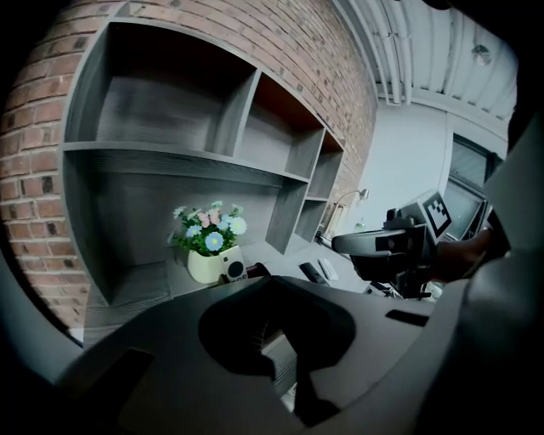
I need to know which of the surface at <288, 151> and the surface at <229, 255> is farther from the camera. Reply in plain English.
Between the surface at <288, 151> and the surface at <229, 255>, the one lying at greater depth is the surface at <288, 151>.
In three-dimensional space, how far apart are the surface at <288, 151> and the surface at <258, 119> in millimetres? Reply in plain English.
The segment joining the surface at <288, 151> and the surface at <258, 119> has a length of 190 millimeters.
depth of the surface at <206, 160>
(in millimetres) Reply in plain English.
The surface at <206, 160> is at a depth of 304 millimeters.
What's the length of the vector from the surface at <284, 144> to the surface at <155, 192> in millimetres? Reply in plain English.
The surface at <284, 144> and the surface at <155, 192> are 471 millimeters apart.
